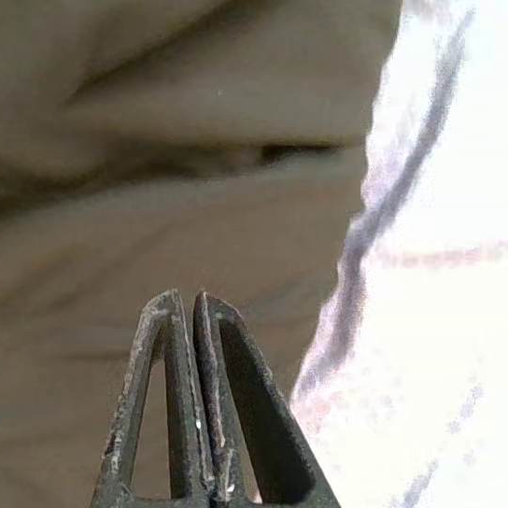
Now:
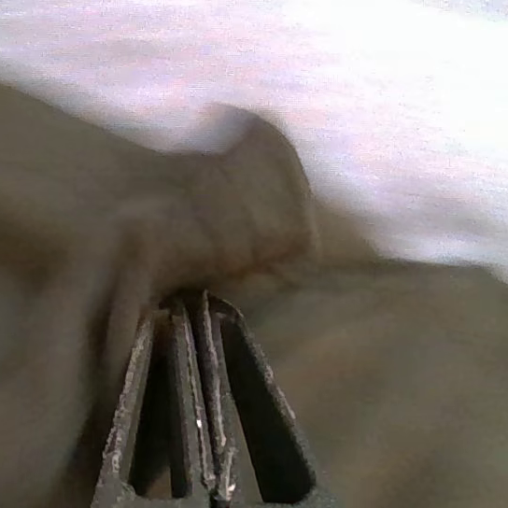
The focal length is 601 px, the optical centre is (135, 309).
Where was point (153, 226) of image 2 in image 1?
out of view
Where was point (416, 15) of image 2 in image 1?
out of view
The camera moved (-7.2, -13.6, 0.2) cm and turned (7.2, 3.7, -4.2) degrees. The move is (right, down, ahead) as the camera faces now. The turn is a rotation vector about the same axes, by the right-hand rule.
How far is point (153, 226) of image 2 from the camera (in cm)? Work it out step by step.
Same point in image 1: out of view, so can't triangulate
Depth ≈ 16.0 cm
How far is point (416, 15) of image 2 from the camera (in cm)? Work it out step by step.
Same point in image 1: out of view, so can't triangulate
Depth ≈ 18.6 cm
